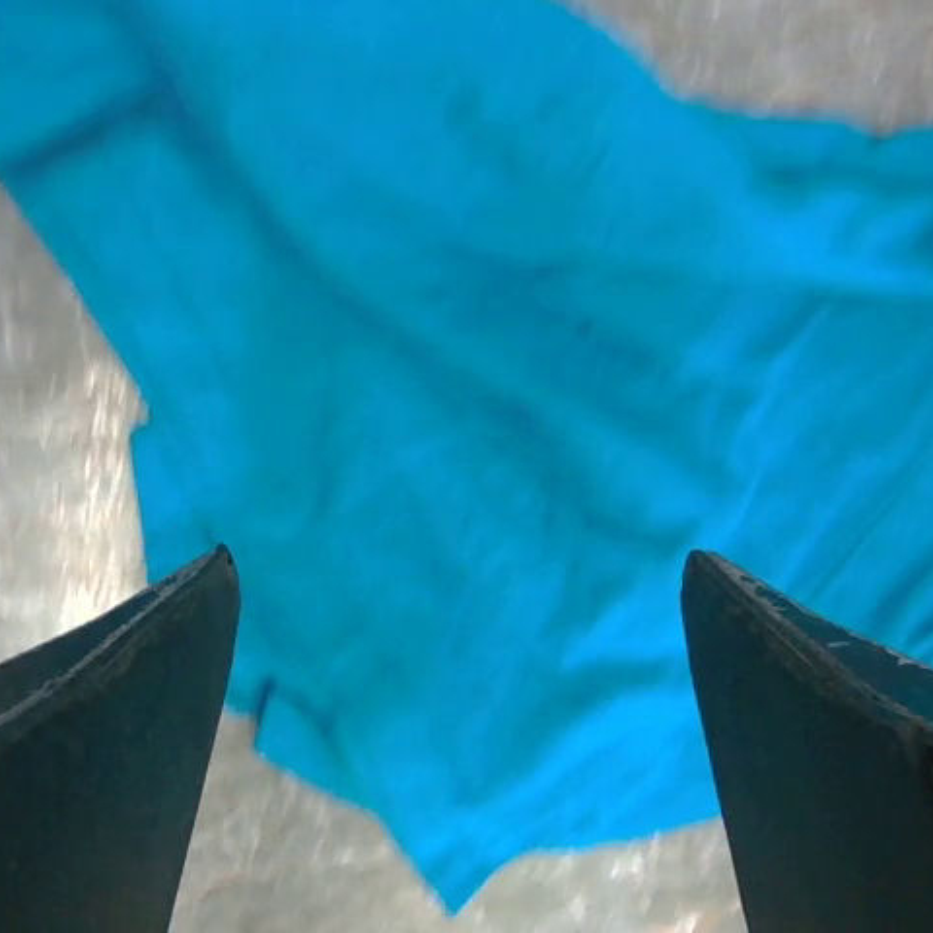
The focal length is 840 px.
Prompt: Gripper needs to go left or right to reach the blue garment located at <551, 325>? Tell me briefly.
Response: Right, I think.

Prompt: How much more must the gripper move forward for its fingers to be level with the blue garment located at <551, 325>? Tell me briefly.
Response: 13cm along the approach axis.

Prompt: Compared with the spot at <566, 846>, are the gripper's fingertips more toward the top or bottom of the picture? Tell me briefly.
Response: The gripper's fingertips are closer to the top edge than the spot at <566, 846>.

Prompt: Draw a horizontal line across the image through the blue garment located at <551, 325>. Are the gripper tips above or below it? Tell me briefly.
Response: The gripper tips appear below the blue garment located at <551, 325> in the image.

